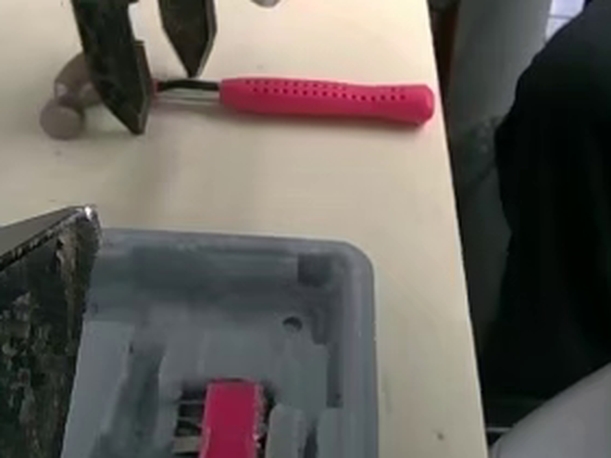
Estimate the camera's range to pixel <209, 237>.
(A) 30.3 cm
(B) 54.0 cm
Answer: A
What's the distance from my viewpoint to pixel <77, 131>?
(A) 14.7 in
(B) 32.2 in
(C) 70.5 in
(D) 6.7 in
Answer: A
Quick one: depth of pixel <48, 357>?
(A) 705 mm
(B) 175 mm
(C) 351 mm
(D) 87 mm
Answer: D
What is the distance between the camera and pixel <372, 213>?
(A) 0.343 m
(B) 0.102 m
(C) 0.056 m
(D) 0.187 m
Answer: A
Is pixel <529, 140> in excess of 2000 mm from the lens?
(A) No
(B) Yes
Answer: A
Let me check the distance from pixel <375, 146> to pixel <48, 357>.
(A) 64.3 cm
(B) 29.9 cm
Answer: B
